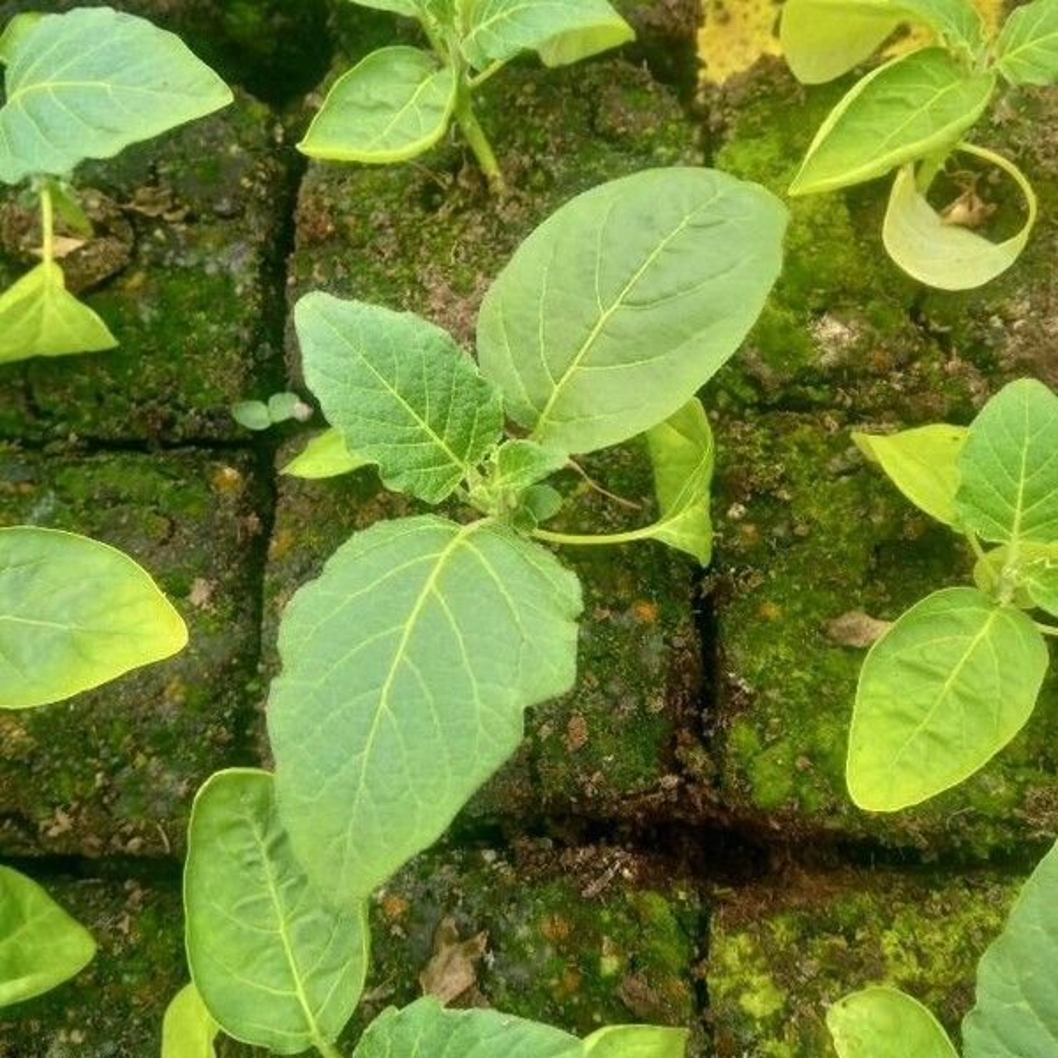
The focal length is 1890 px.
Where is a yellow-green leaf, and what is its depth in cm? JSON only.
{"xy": [385, 110], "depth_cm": 23.1}
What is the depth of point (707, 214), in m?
0.210
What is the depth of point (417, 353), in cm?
20.3
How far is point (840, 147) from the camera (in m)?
0.225
